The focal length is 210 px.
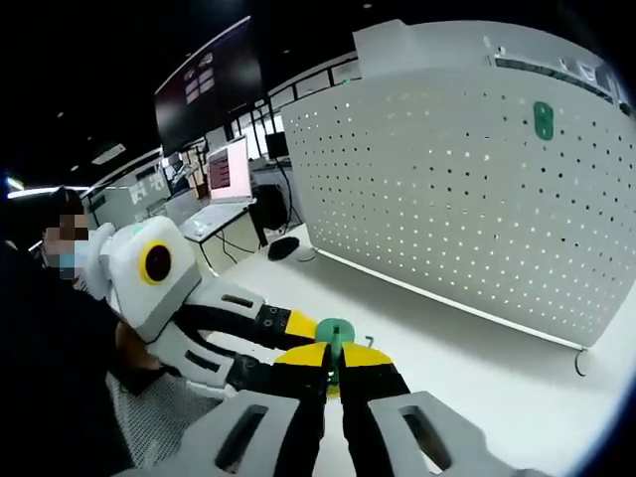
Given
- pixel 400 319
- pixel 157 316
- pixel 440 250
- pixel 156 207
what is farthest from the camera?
pixel 156 207

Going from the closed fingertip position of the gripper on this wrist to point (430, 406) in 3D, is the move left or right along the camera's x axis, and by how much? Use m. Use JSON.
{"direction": "right", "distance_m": 0.020}

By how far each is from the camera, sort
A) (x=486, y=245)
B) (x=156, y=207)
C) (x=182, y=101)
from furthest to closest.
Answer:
(x=156, y=207), (x=182, y=101), (x=486, y=245)

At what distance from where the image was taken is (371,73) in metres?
2.01

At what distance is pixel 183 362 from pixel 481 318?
40.1 centimetres

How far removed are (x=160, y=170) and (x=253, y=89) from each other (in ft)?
18.49

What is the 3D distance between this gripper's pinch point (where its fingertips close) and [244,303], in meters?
0.07

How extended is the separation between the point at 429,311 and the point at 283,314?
0.29 m

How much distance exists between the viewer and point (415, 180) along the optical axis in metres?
0.27

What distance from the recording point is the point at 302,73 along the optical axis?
321.8 cm

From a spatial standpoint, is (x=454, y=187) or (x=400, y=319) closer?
(x=454, y=187)

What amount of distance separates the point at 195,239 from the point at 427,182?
612 mm

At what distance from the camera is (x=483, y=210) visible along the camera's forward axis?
0.710ft

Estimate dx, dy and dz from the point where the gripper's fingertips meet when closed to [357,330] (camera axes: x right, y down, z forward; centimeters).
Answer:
(3.5, 8.8, 19.6)

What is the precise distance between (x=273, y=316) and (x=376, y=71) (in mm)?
2963

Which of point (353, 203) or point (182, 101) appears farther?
point (182, 101)

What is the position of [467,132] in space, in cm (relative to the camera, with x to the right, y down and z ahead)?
(16.4, -13.2, 18.5)

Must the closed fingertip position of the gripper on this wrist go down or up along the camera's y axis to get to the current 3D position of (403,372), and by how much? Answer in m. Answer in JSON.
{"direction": "down", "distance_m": 0.125}

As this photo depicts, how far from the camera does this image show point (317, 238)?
1.728 feet

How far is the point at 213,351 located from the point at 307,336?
6.2 cm

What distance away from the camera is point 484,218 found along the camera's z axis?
0.22 metres

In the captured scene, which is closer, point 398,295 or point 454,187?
point 454,187

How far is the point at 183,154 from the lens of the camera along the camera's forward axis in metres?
3.92

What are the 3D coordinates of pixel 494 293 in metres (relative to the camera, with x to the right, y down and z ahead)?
(0.257, 0.078, 0.247)

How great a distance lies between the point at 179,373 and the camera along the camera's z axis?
0.08 m

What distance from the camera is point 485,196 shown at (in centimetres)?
20.7

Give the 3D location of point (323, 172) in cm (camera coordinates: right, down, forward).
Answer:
(-1.1, -14.0, 39.8)
